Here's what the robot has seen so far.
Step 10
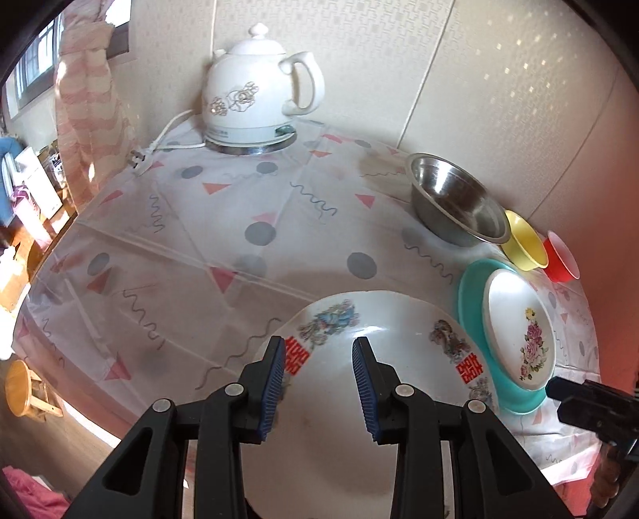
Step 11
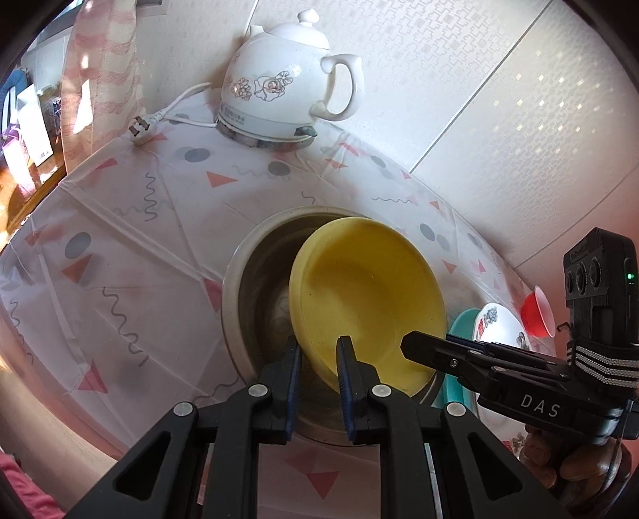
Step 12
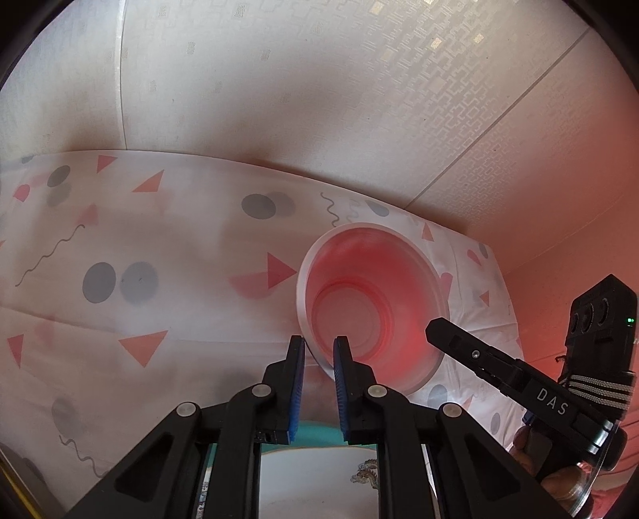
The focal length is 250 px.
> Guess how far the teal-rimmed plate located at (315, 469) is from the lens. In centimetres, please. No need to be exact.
10 centimeters.
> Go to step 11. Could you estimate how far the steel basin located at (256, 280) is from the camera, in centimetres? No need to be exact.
15 centimeters.
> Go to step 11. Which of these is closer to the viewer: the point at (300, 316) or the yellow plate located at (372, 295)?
The point at (300, 316).
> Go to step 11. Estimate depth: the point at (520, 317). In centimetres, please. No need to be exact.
37 centimeters.
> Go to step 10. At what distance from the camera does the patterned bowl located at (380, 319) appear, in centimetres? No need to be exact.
18 centimeters.
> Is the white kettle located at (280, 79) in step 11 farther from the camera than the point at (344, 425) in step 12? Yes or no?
Yes.
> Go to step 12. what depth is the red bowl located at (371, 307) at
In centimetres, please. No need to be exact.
20 centimeters.
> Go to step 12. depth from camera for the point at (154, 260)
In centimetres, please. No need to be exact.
15 centimeters.
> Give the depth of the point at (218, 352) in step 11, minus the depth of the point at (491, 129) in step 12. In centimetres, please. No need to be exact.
-5 centimeters.
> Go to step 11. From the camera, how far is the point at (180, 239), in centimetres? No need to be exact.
18 centimeters.
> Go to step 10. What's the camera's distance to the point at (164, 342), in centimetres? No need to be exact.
16 centimeters.
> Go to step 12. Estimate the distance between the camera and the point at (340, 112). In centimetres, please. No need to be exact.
20 centimeters.
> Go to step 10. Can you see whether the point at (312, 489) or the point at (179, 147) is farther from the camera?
The point at (179, 147).
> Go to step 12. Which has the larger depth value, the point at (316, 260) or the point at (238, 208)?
The point at (238, 208).
